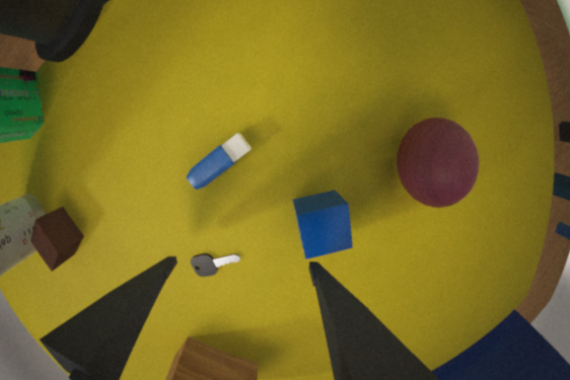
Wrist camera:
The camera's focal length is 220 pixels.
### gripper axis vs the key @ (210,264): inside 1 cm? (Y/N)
N

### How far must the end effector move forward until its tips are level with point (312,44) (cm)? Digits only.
2.6

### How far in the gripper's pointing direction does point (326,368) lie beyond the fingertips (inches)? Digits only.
0.7

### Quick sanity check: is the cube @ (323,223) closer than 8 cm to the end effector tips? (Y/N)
Y

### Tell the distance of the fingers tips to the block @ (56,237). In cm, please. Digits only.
17.1

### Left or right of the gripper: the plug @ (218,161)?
left

